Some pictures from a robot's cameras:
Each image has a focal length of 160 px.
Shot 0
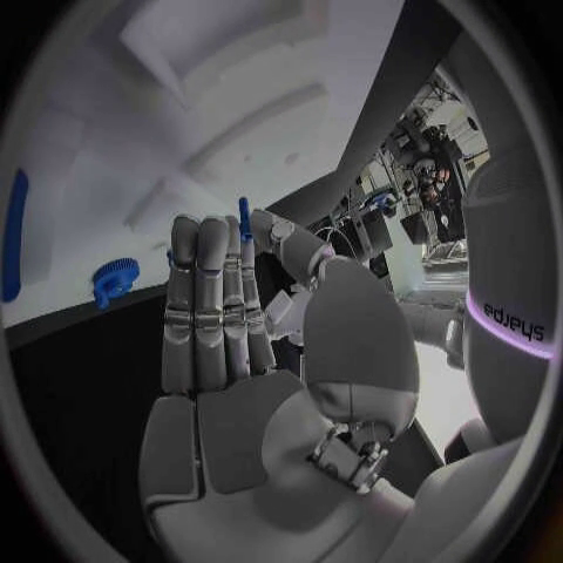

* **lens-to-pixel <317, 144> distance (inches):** 5.6
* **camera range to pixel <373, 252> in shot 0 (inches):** 45.5
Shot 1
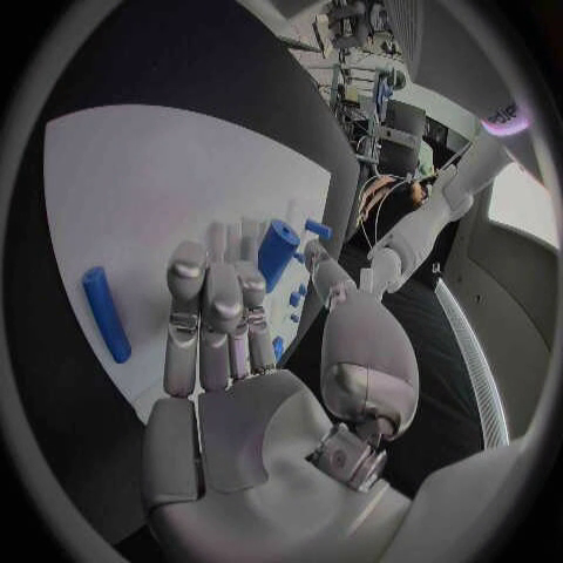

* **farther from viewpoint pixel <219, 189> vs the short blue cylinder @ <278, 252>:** short blue cylinder @ <278, 252>
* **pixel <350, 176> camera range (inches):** 17.6
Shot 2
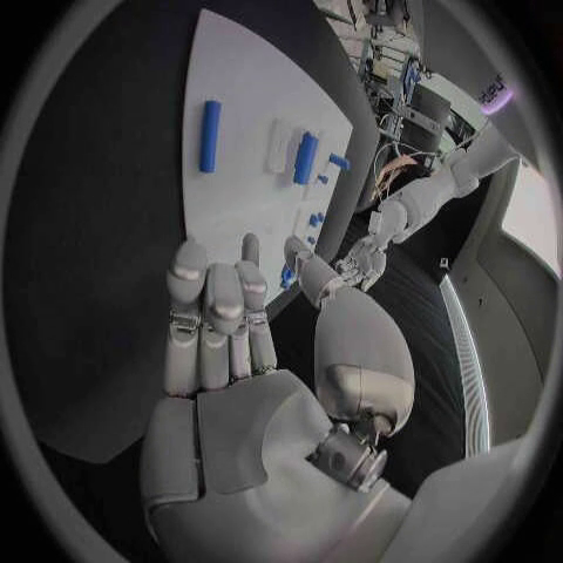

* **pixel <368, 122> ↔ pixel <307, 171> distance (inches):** 15.8
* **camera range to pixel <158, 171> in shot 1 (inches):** 2.9
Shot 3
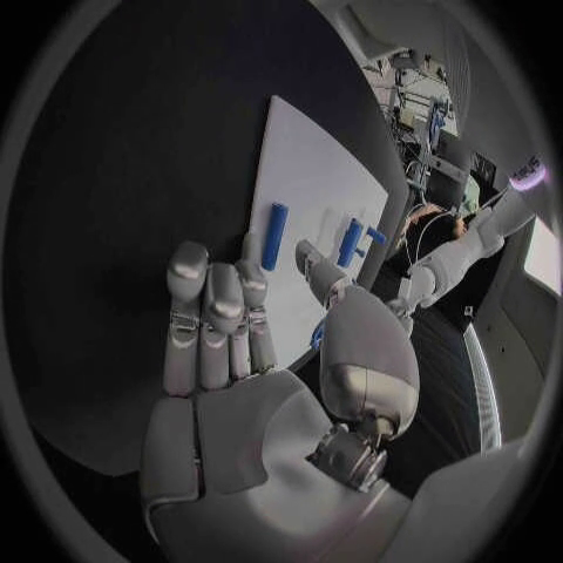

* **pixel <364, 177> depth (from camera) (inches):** 8.6
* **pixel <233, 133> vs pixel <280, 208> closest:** pixel <233, 133>
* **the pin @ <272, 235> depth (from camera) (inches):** 5.4
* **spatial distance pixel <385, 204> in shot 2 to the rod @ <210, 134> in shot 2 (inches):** 17.8
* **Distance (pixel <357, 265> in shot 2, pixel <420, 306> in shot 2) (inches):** 63.0
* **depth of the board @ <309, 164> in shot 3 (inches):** 5.6
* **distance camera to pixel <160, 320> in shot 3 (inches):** 4.6
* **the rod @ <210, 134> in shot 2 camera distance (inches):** 4.0
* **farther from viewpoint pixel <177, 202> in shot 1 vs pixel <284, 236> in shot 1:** pixel <284, 236> in shot 1
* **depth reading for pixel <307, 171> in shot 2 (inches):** 7.9
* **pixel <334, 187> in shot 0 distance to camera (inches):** 12.4
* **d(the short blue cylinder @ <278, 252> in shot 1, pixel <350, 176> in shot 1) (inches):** 17.8
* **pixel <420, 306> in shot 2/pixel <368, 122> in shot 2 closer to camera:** pixel <368, 122> in shot 2
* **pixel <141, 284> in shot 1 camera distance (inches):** 3.3
